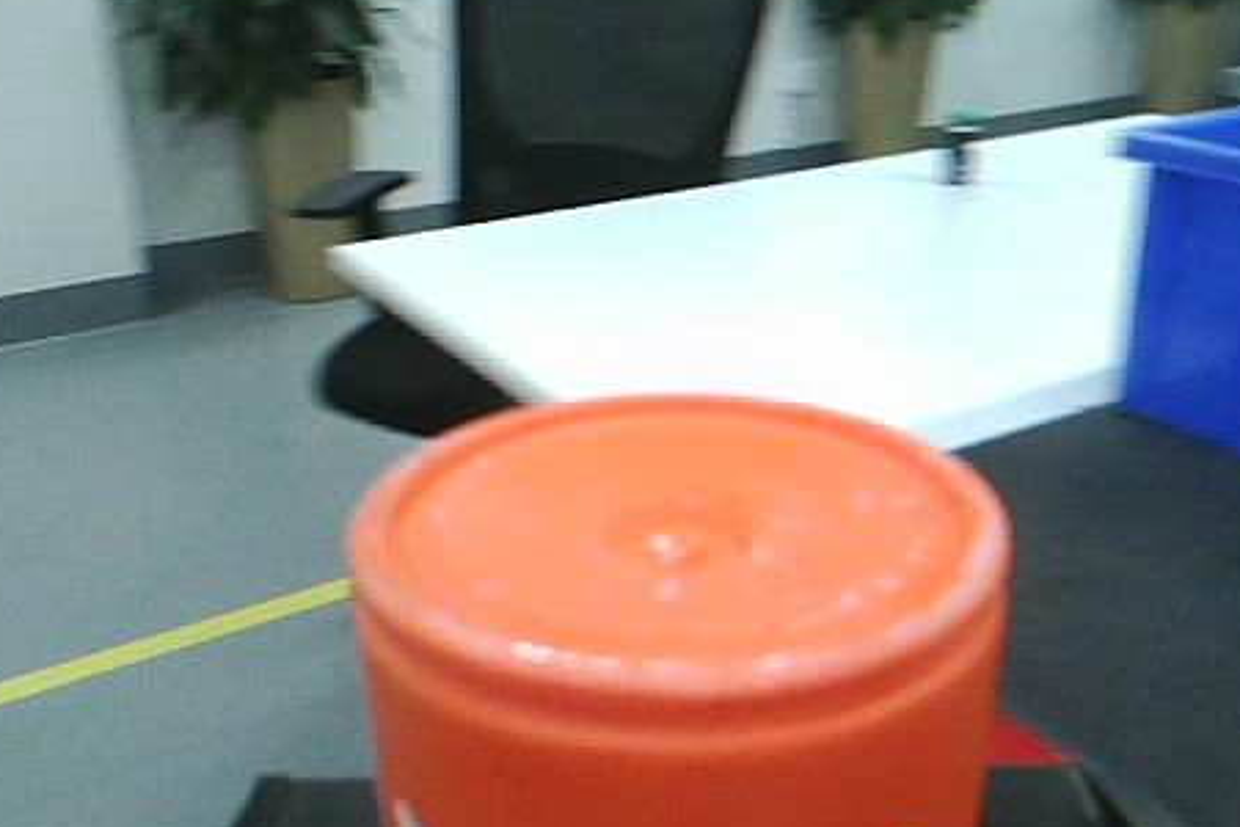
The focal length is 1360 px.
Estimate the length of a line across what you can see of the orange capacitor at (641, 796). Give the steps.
True size ≈ 4.0 cm
Endpoints: (378, 796), (982, 796)
Apparent size = 982 - 378 = 604 px
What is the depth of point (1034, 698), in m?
0.598
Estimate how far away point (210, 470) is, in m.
2.573
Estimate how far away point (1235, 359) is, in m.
0.793
